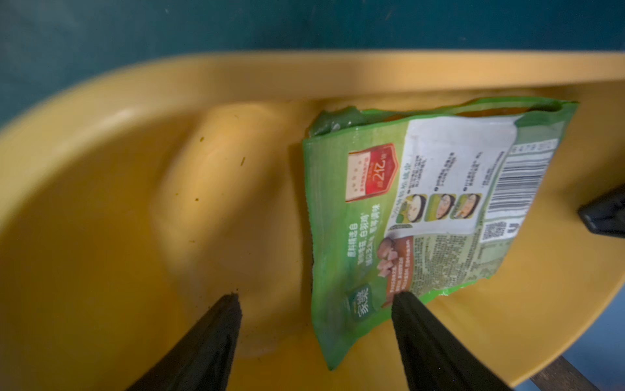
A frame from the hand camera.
Of the spot at column 410, row 188 and the spot at column 198, row 335, the lower depth value goes to the spot at column 198, row 335.
Of the spot at column 249, row 185 and the spot at column 92, row 19, the lower depth value goes to the spot at column 92, row 19.
Of the green-and-white condiment packet at column 422, row 203 and the spot at column 272, row 15, the lower depth value goes to the spot at column 272, row 15.
Of the spot at column 512, row 125 and the spot at column 159, row 374, the lower depth value goes to the spot at column 159, row 374.
